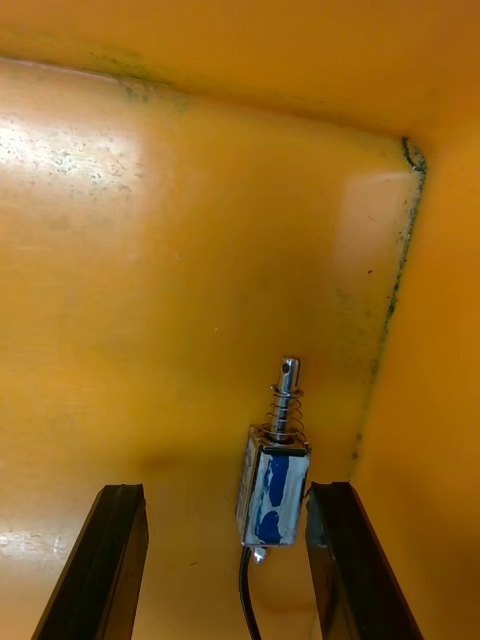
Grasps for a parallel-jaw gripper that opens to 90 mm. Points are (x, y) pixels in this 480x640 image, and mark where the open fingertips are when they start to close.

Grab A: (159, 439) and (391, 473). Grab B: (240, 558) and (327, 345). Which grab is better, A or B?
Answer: B

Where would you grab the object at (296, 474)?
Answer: [[207, 448], [332, 461]]

